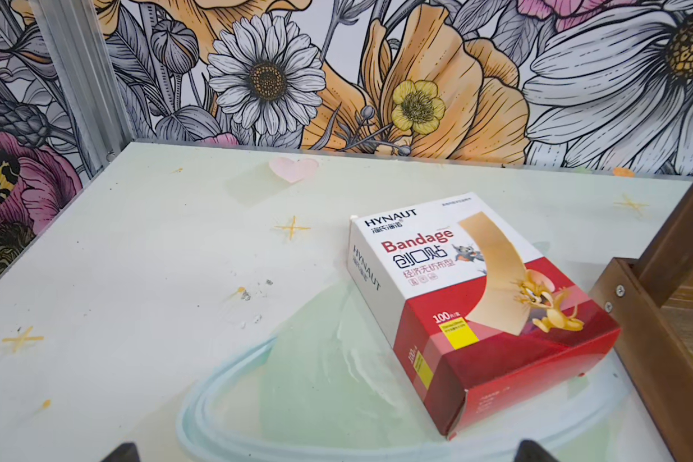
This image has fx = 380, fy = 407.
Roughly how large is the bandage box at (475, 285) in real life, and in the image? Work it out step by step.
Real size: about 13.3 cm
Opposite edges: (429, 202), (536, 393)
Apparent size = sqrt((536 - 429)^2 + (393 - 202)^2) = 219 px
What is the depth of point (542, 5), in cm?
34.6
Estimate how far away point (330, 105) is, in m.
0.421
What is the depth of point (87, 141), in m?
0.418
